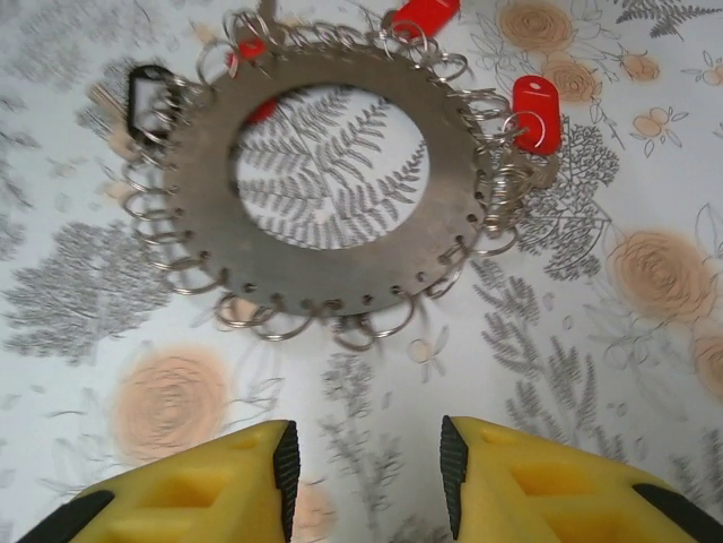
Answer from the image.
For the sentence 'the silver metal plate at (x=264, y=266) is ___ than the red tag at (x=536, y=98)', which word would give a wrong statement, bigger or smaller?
smaller
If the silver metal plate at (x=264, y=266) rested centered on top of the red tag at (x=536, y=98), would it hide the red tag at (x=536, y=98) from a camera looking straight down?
yes
